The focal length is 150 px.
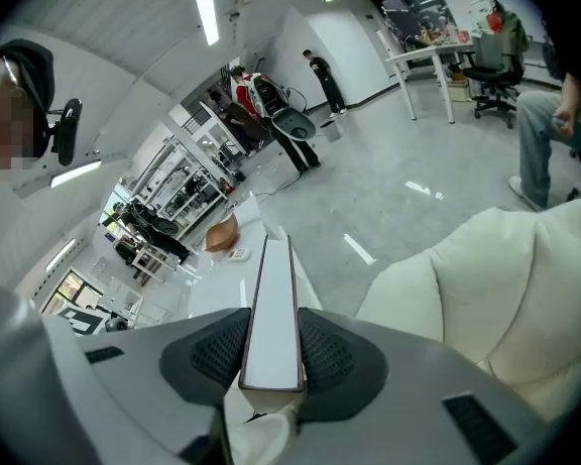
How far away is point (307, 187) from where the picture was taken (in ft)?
5.506

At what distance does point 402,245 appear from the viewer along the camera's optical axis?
72.0 centimetres

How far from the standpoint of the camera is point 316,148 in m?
2.393

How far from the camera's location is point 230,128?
4.669 m

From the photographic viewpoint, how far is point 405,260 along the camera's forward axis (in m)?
0.315

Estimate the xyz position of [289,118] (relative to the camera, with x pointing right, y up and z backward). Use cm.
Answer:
(2.3, 123.0, -143.3)

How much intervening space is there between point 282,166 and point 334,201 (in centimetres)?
179.0

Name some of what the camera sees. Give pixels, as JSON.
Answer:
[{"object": "thick page block", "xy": [275, 311]}]

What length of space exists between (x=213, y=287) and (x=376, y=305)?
600 millimetres

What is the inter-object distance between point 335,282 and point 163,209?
456.2 centimetres

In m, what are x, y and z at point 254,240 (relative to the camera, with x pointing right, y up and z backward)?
(-0.155, -0.035, -0.646)

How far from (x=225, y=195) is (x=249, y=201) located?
3095mm

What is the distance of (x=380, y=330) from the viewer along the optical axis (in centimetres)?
6.8

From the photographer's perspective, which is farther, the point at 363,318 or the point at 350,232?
the point at 350,232

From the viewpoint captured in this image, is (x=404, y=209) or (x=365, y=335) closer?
(x=365, y=335)

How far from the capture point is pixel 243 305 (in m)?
0.435

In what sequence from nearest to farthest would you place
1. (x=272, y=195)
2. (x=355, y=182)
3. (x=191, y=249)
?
(x=355, y=182) < (x=272, y=195) < (x=191, y=249)

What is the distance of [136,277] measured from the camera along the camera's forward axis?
12.803ft
